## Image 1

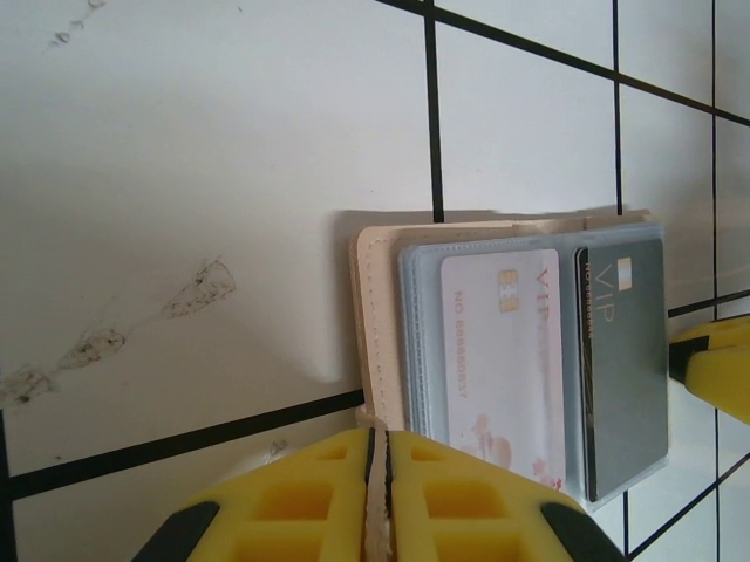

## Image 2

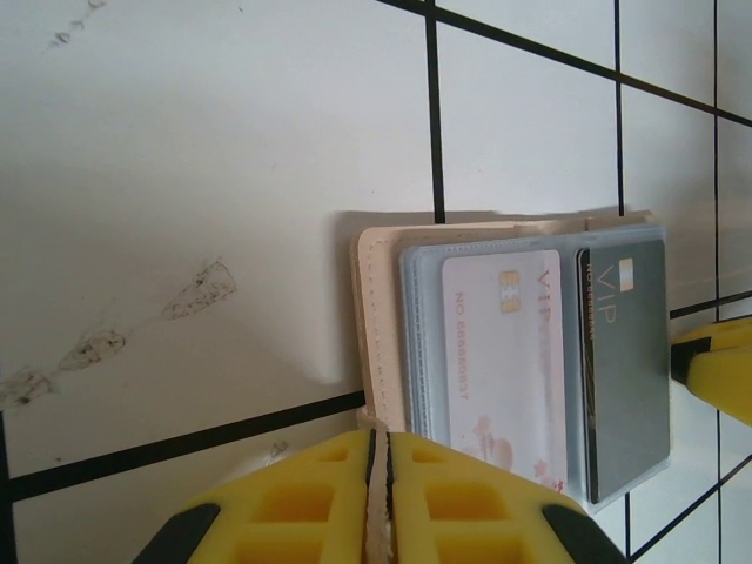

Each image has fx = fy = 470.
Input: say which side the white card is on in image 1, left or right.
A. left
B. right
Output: B
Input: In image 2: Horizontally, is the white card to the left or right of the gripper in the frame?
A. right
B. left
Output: A
